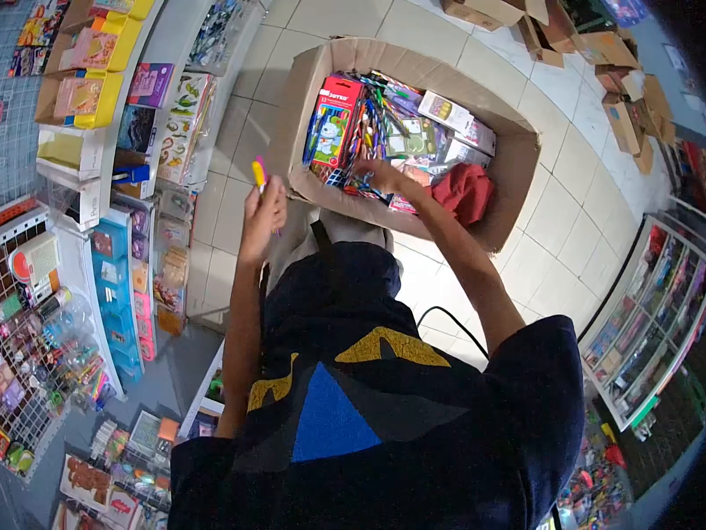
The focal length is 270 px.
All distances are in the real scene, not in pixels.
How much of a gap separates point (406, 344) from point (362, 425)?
4.06 inches

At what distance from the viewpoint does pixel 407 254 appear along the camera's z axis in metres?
1.84

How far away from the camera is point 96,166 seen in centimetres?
45.0

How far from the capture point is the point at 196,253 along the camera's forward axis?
4.309 feet

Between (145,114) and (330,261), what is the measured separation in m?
0.83

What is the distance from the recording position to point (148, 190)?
2.512 feet

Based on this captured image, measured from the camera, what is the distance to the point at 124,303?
75.1 centimetres

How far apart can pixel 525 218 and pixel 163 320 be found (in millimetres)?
2231

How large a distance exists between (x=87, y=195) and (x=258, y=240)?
1.968 ft

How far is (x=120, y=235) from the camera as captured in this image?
65.9 centimetres

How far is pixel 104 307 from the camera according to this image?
75.5 cm

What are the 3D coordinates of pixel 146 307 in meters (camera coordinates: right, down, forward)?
(-0.938, 0.195, 0.974)

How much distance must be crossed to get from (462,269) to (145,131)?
0.98m

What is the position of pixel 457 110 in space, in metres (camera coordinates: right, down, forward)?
(0.270, -0.380, 0.560)

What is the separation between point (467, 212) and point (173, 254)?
4.281 feet

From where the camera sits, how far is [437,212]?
1.407ft

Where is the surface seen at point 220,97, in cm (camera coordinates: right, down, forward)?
(-52.7, -70.7, 87.6)

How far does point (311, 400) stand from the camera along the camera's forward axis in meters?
0.23
